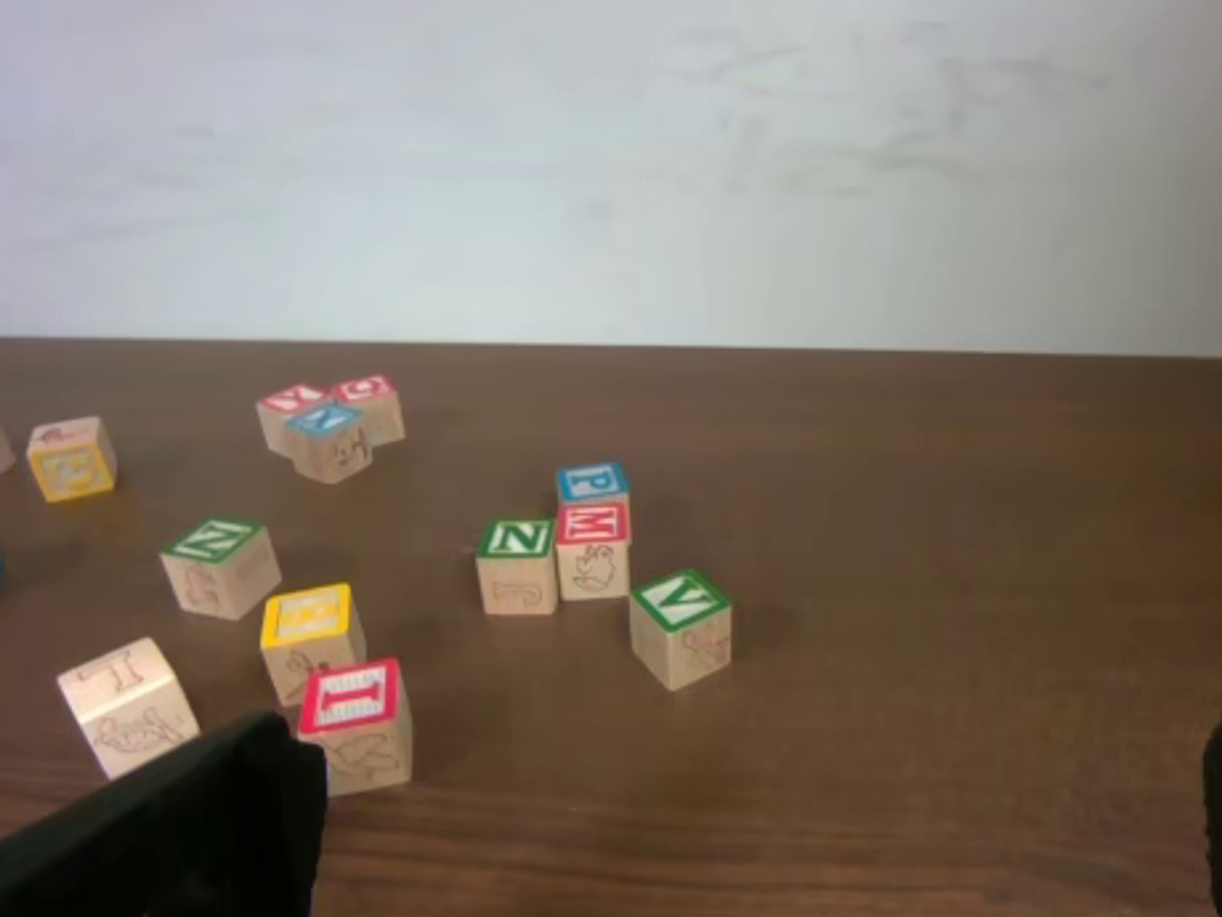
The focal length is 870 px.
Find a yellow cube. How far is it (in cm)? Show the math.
Position in the image: (70, 453)
Opposite edges: (62, 423), (80, 495)
Apparent size = sqrt((80 - 62)^2 + (495 - 423)^2) = 74 px
Physical size ≈ 3.9 cm
Depth = focal length * physical size / apparent size = 870 * 3.9 / 74 = 45.9 cm
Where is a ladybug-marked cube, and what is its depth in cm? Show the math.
Position in the image: (678, 610)
Opposite edges: (633, 650), (729, 605)
Apparent size = sqrt((729 - 633)^2 + (650 - 605)^2) = 106 px
Physical size ≈ 4.4 cm
Depth = focal length * physical size / apparent size = 870 * 4.4 / 106 = 36.1 cm
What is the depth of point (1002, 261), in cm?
59.0
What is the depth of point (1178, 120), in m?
0.541
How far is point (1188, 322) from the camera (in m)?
0.607
